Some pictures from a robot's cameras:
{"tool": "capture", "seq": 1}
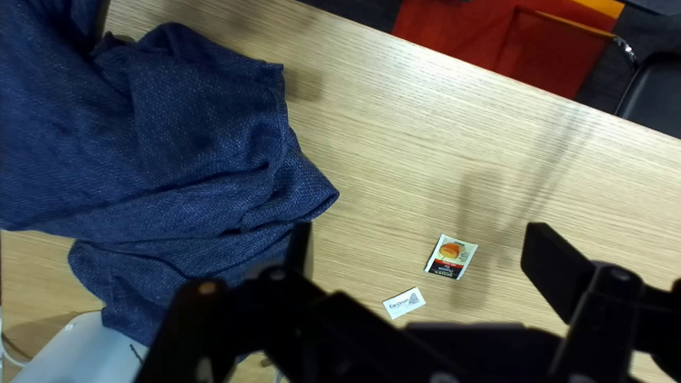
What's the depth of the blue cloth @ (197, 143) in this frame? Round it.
40 cm
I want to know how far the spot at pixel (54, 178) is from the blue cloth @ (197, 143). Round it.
18 cm
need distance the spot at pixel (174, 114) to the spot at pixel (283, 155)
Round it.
11 cm
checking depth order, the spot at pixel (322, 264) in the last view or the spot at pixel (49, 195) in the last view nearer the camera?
the spot at pixel (49, 195) in the last view
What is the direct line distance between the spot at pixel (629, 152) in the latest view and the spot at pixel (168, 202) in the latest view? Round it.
57 cm
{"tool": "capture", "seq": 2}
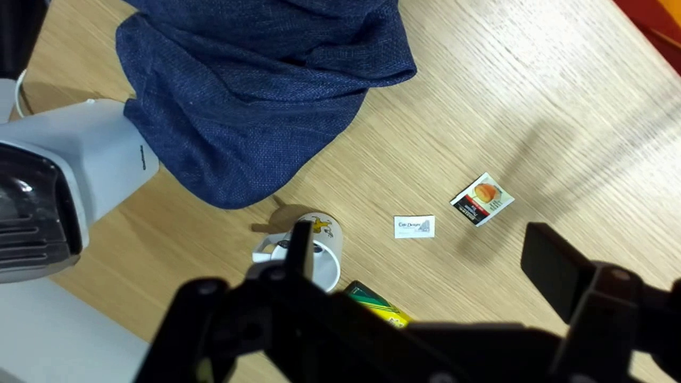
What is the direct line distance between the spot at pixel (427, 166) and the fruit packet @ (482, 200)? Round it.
9 cm
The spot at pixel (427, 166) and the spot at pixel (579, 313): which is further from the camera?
the spot at pixel (427, 166)
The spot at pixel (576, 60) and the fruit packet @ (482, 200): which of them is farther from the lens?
the fruit packet @ (482, 200)
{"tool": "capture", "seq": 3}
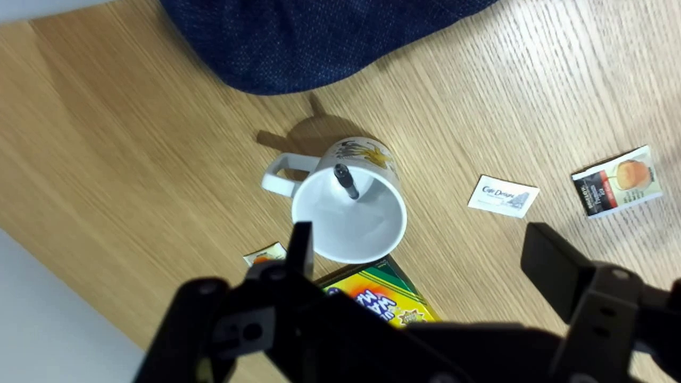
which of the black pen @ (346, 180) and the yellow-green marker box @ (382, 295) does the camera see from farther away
the yellow-green marker box
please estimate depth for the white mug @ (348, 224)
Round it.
38 cm
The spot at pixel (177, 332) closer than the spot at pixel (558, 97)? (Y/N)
Y
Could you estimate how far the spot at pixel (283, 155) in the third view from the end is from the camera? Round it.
41 cm
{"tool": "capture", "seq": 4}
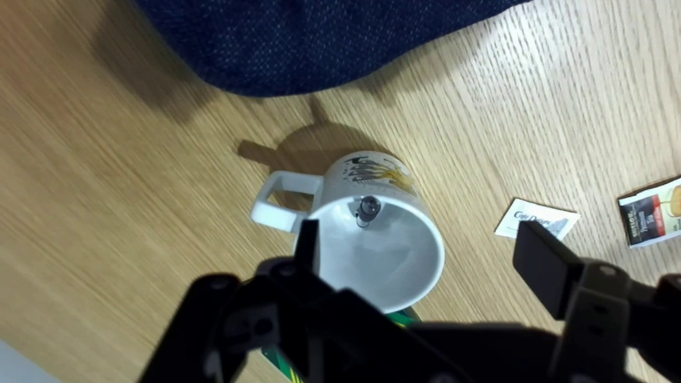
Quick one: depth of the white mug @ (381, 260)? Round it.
30 cm
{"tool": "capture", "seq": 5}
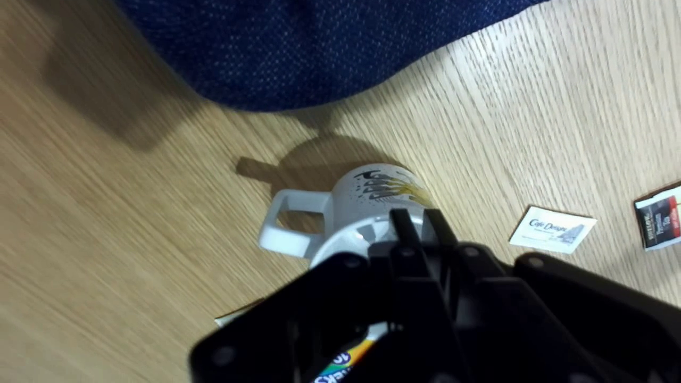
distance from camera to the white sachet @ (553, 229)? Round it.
31 cm
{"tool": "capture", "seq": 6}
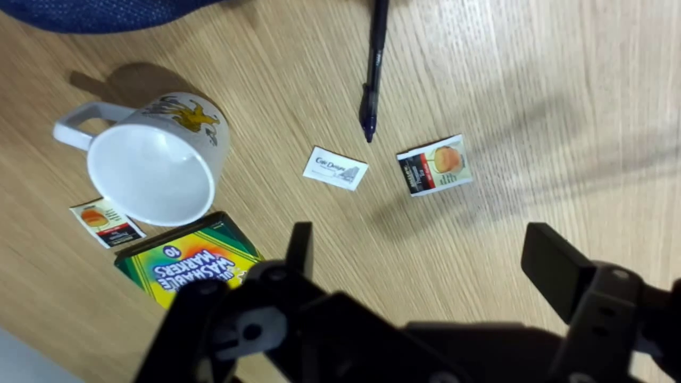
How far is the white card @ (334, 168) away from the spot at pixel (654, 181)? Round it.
32 cm
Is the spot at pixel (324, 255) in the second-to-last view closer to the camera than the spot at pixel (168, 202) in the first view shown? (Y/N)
Y
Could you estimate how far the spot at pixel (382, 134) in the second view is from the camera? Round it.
52 cm
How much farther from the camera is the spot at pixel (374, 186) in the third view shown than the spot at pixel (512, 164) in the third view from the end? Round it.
9 cm
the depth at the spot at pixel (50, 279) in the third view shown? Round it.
55 cm
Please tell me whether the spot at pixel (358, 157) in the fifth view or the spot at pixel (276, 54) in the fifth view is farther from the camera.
the spot at pixel (358, 157) in the fifth view
